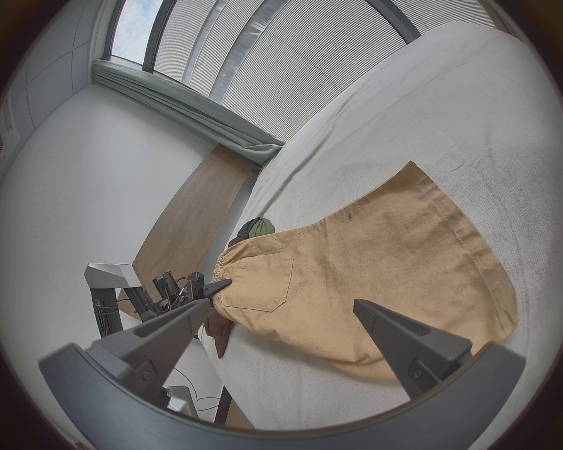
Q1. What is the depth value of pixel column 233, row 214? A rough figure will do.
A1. Looks like 112 cm.

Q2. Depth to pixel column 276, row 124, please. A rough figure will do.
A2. Somewhere near 110 cm.

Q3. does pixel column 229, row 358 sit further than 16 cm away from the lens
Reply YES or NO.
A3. YES

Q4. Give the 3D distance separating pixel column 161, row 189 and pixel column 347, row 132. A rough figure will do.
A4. My estimate is 115 cm.

